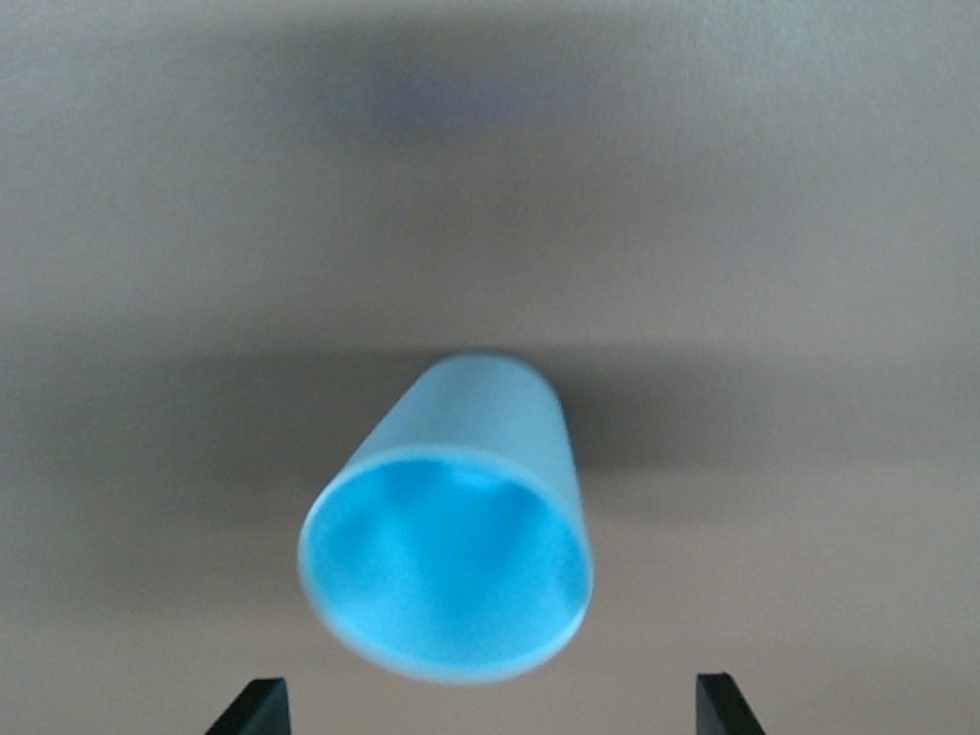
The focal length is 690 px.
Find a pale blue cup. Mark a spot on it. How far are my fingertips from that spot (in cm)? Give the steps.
Where the fingertips would meet: pixel (495, 683), depth ≈ 16.4 cm
Pale blue cup: pixel (447, 558), depth ≈ 22.6 cm
Forward = object depth - fingertip depth = 22.6 - 16.4 = 6.2 cm
Right of the fingertips ≈ -2.0 cm
Down from the fingertips ≈ -1.8 cm
Total distance = √(forward² + right² + down²) = √(6.2² + (-2.0)² + (-1.8)²) = 6.8 cm
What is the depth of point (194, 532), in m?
0.286
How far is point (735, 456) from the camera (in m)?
0.254
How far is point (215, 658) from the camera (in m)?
0.326
